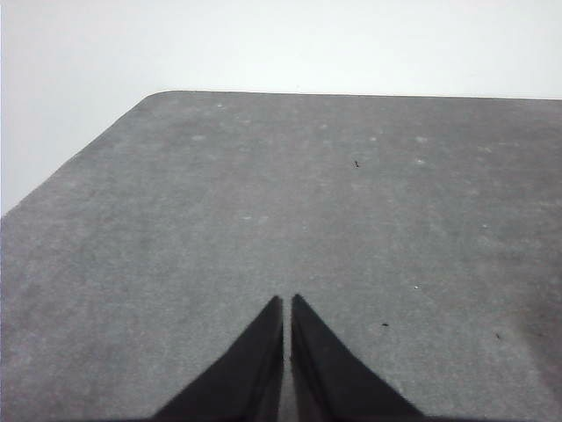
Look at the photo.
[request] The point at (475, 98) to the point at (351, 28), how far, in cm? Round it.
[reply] 25
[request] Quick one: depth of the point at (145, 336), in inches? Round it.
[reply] 10
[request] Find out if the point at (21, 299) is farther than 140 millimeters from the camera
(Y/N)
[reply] Y
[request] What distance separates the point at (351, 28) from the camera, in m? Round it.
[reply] 0.66
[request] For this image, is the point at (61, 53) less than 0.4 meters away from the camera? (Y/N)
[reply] N
